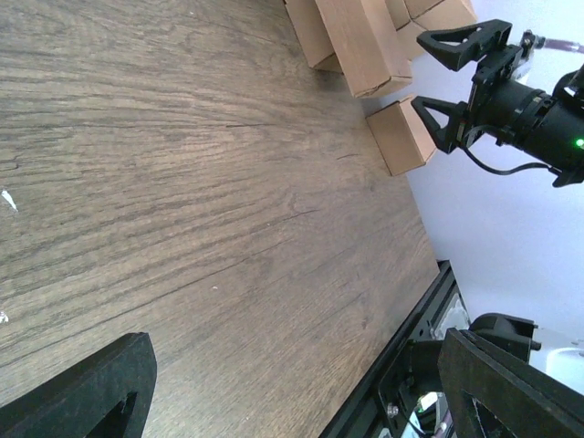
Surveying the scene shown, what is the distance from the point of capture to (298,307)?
1.149 ft

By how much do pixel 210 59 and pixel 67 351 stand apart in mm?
279

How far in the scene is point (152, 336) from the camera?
23.4 centimetres

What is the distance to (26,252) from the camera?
0.194m

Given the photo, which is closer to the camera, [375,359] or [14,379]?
[14,379]

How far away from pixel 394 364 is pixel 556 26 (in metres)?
0.572

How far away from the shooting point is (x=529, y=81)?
587 millimetres

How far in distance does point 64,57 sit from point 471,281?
2.428 feet

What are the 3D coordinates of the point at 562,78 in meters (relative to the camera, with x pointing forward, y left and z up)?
(0.339, -0.256, 0.137)

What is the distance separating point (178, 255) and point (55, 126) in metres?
0.115

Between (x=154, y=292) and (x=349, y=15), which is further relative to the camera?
(x=349, y=15)

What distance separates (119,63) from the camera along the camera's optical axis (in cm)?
26.9

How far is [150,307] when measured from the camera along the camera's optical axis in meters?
0.238

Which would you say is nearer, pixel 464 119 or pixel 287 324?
pixel 287 324

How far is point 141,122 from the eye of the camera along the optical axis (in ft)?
0.889

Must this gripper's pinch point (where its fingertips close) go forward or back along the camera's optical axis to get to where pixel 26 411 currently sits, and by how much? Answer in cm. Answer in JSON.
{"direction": "back", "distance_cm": 3.9}

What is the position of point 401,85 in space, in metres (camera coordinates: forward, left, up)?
(0.481, -0.143, 0.185)

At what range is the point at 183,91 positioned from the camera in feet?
1.019

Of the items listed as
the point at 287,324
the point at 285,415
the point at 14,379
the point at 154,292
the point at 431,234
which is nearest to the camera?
the point at 14,379

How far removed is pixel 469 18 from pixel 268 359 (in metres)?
0.588

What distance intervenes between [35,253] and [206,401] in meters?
0.147

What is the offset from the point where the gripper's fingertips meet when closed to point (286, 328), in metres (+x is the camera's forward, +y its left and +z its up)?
(0.235, 0.009, -0.063)

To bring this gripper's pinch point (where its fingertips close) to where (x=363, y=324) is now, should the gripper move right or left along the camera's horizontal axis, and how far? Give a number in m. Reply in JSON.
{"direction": "right", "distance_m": 0.081}

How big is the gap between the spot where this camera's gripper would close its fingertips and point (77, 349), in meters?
0.166

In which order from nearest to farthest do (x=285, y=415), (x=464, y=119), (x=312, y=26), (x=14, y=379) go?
(x=14, y=379) < (x=285, y=415) < (x=464, y=119) < (x=312, y=26)

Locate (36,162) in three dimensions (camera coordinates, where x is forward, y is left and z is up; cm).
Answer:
(20.9, 15.3, 3.5)

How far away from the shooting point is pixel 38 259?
0.197 m
